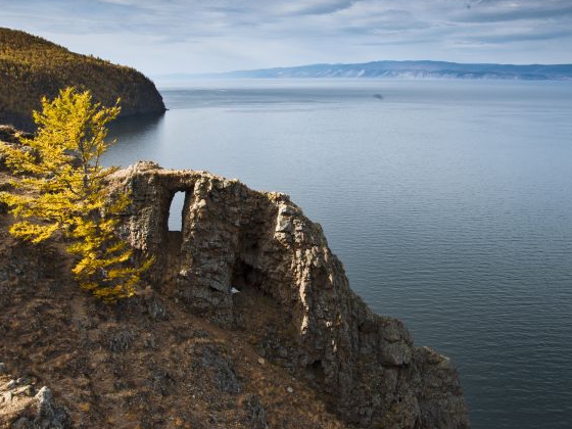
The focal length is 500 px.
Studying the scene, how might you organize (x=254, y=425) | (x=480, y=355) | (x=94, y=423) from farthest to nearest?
1. (x=480, y=355)
2. (x=254, y=425)
3. (x=94, y=423)

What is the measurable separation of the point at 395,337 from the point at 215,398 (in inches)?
676

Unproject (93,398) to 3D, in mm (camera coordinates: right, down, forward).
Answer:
(-10120, 9715, 27596)

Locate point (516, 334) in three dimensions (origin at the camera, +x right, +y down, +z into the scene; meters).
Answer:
(28.30, 14.74, 60.57)

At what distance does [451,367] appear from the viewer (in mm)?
44123

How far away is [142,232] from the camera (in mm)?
38324

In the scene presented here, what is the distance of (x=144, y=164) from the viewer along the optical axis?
1600 inches

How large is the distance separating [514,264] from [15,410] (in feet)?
244

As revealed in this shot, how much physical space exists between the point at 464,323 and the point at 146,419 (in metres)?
46.2

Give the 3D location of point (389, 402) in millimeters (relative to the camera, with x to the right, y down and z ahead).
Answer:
(8160, 14748, 39474)

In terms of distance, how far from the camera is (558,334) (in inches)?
2383

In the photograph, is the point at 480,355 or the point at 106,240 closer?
the point at 106,240

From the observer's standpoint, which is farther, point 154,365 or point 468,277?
point 468,277

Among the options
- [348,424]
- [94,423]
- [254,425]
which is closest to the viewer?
[94,423]

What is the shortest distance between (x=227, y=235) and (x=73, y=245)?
1084 cm

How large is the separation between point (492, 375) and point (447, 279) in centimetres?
2060

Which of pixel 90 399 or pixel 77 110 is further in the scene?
pixel 77 110

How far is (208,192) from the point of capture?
38.8 metres

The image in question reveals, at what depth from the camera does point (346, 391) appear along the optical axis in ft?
126

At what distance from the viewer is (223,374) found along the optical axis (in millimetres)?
33500

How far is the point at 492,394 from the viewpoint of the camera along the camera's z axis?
170ft

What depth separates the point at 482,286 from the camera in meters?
71.2

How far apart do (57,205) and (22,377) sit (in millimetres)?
10797
